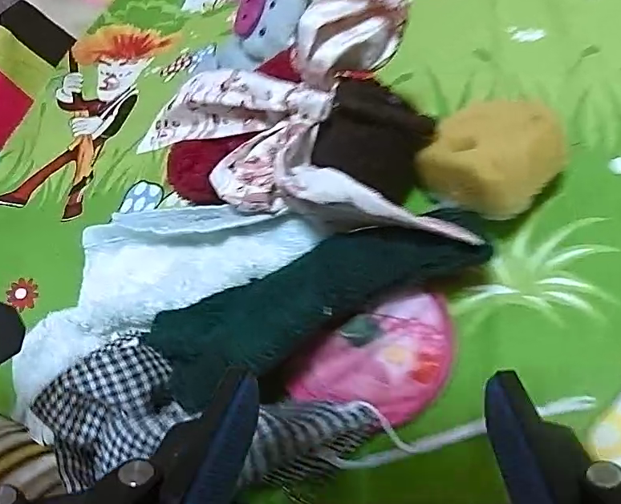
Give me the range from the camera to pixel <467, 23>.
Around 12.0 inches
Work out which of pixel <137, 362> and pixel <220, 274> is closer to the camera.
Pixel <137, 362>
How far from the camera would you say pixel <422, 256> is?
Around 7.1 inches
Who's farther from the camera here, pixel <269, 277> or pixel <253, 411>?
Pixel <269, 277>
Range to pixel <139, 135>?
Around 15.4 inches
